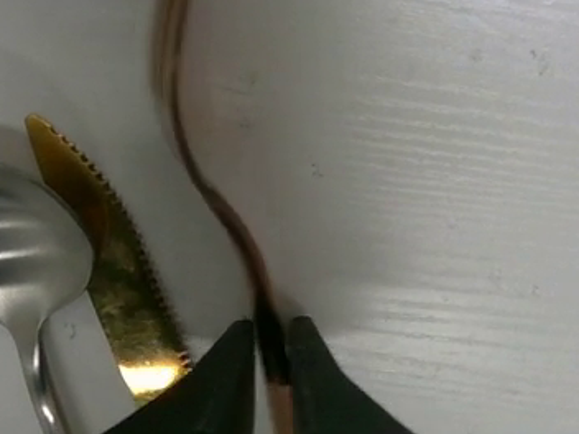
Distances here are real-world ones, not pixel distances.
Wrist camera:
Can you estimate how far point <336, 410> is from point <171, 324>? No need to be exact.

Roughly 69 mm

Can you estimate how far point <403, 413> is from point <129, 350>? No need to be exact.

Roughly 69 mm

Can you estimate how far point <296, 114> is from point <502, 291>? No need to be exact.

Roughly 62 mm

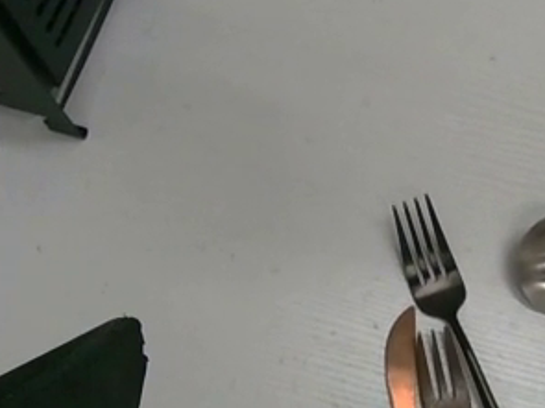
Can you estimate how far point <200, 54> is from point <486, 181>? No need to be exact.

Roughly 172 mm

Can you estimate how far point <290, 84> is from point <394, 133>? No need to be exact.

Roughly 63 mm

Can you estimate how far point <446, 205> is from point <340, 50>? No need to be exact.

Roughly 107 mm

